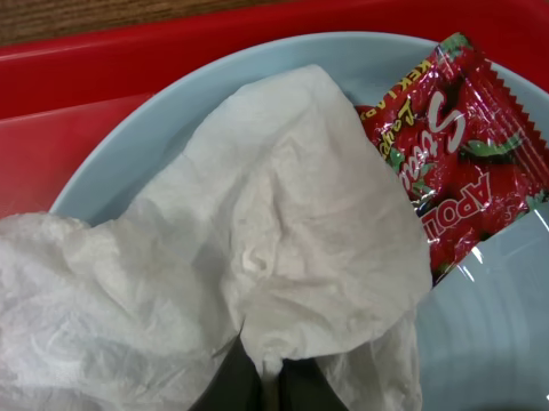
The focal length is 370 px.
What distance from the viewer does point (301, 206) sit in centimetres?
9.3

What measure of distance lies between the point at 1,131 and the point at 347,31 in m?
0.110

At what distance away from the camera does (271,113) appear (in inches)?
4.10

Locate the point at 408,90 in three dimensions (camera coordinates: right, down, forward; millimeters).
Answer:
(37, -32, 103)

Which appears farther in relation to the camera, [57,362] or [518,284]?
[518,284]

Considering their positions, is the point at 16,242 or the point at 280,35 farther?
the point at 280,35

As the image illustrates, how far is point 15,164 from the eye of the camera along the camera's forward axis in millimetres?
111

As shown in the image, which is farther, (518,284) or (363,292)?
(518,284)

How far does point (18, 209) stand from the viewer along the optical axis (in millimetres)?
110

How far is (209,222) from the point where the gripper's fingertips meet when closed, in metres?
0.034

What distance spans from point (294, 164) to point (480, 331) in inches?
3.19

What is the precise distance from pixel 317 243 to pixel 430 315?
5.5 centimetres

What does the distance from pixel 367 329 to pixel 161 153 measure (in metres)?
0.071

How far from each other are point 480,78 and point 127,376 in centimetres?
11.8

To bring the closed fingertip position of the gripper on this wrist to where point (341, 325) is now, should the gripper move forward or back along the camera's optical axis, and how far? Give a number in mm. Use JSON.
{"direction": "back", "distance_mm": 19}

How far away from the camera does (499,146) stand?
10.0 cm

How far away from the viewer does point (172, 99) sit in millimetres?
99

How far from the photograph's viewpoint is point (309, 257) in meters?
0.086

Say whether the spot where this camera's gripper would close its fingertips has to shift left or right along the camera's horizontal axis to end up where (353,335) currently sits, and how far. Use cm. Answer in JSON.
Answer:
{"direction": "right", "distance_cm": 1.7}

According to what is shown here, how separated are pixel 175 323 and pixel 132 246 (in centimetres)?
2.2

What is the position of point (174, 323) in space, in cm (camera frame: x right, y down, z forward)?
(-2.4, 2.8, 8.8)

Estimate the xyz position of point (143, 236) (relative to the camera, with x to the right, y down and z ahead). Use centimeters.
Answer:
(-3.3, 0.8, 9.3)

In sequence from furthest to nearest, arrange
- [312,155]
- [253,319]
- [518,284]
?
[518,284]
[312,155]
[253,319]

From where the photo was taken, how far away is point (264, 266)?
88 millimetres

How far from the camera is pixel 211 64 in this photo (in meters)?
0.100

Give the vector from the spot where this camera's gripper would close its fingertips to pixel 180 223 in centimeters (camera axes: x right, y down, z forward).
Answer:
(-2.4, -2.9, 0.5)

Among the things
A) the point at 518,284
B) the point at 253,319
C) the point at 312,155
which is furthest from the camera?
the point at 518,284
